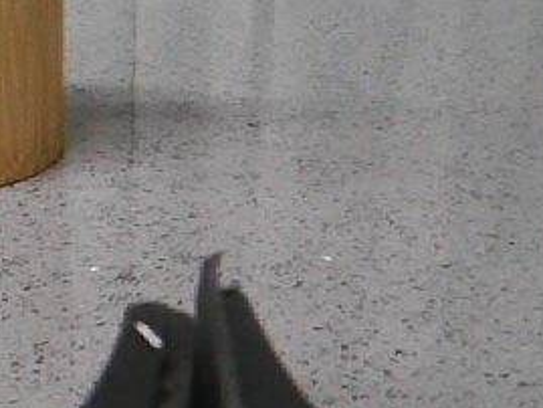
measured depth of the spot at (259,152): 40.9 centimetres.
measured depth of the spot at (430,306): 31.4 centimetres.
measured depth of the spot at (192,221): 35.2 centimetres.
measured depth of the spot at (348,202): 37.3 centimetres.
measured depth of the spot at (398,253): 34.2 centimetres.
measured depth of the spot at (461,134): 43.6 centimetres.
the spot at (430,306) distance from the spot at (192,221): 8.8 centimetres.
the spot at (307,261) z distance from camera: 33.2 centimetres.
